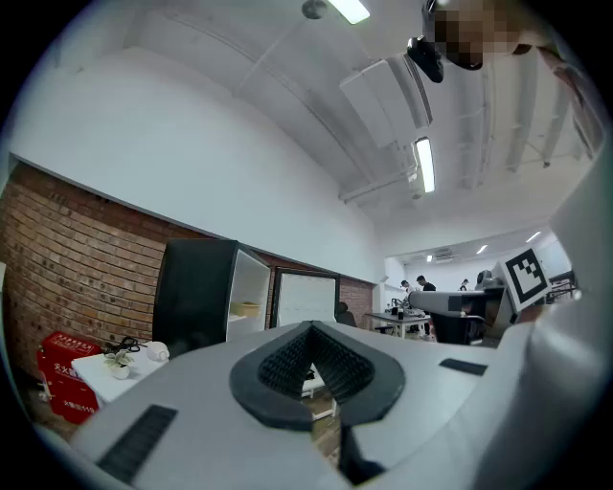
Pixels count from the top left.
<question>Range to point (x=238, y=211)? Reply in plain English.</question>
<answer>Looking through the camera, point (x=238, y=211) is about 106.4 centimeters away.</answer>
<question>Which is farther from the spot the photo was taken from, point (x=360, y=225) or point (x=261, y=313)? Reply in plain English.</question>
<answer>Looking at point (x=360, y=225) and point (x=261, y=313), the one further back is point (x=360, y=225).</answer>
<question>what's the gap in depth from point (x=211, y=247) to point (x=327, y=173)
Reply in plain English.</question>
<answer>The offset in depth of point (x=327, y=173) relative to point (x=211, y=247) is 186.7 centimeters.</answer>
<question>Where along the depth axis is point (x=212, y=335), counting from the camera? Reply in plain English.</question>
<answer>The depth of point (x=212, y=335) is 34.4 centimeters.</answer>
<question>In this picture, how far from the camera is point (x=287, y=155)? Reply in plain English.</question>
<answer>From the lens, point (x=287, y=155) is about 160.8 centimeters away.</answer>
